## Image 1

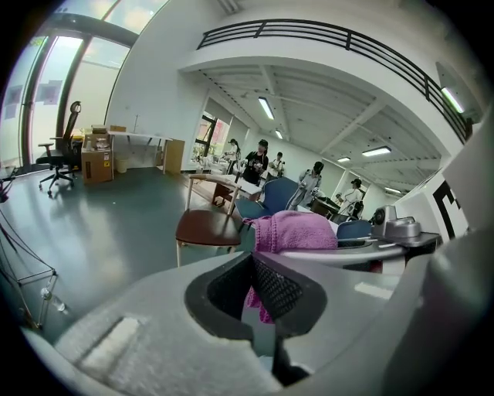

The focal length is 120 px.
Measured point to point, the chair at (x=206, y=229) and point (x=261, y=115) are 4.90 metres apart.
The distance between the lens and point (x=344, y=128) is 2.30 metres.
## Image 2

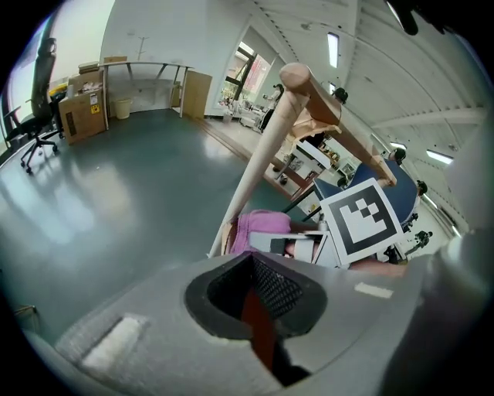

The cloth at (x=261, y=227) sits 0.19 metres from the camera.
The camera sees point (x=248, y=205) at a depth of 0.84 metres.
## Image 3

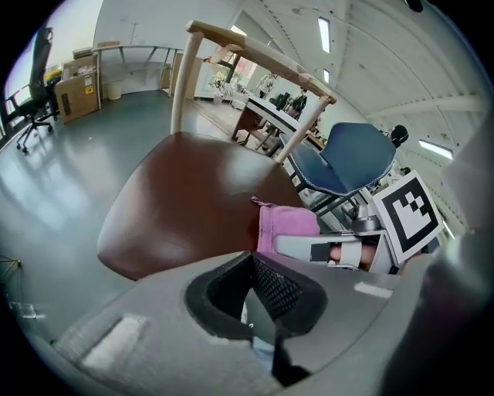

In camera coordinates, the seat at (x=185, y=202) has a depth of 0.17 metres.
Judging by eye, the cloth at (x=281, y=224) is 0.16 metres from the camera.
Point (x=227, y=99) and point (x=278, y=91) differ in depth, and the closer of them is point (x=227, y=99).
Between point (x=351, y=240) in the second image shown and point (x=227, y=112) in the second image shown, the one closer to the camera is point (x=351, y=240) in the second image shown.
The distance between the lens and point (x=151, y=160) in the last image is 0.18 metres.
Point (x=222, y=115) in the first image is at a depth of 3.76 metres.
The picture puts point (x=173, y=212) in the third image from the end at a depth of 1.26 metres.
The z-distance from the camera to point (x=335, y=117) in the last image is 3.63 metres.
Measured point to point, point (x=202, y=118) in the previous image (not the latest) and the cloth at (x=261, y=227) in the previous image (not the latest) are 2.85 metres apart.
